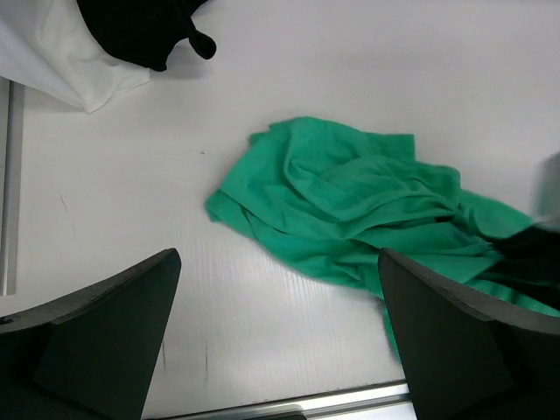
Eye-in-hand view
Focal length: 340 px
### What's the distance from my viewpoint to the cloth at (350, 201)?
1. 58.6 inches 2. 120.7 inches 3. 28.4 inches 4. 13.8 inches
4

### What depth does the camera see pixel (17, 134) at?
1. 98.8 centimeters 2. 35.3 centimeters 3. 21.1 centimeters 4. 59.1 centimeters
2

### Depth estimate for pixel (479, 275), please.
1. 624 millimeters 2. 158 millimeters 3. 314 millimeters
3

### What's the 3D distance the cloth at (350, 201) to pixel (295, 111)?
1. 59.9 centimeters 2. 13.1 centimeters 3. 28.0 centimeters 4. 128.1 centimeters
2

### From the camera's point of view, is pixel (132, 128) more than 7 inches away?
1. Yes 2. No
1

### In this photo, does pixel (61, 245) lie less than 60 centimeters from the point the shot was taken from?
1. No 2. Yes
2

